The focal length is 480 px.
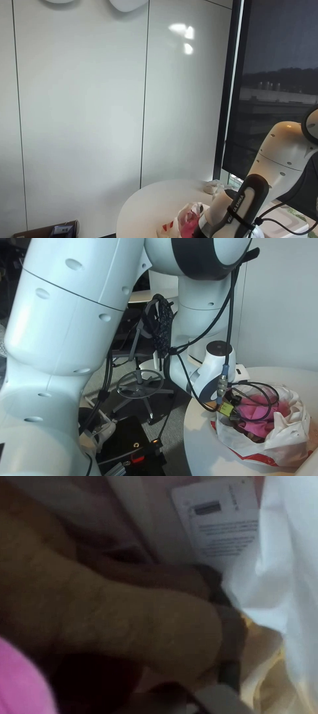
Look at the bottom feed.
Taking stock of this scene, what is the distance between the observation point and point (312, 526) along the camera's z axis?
118 mm

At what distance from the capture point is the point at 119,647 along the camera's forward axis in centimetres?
14.2

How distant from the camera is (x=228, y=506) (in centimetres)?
17.7

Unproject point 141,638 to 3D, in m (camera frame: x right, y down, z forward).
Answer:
(-0.005, 0.013, 0.143)

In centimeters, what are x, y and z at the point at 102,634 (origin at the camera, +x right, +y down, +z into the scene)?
(-1.5, 1.1, 13.8)

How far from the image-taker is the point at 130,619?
14.1 centimetres

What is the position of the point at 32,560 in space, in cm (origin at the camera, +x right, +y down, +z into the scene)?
(-3.1, -0.9, 13.0)

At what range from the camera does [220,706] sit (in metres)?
0.118

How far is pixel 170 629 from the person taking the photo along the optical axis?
0.487 ft

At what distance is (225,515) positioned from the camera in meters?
0.179

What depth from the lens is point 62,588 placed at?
0.132m

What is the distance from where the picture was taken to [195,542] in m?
0.186
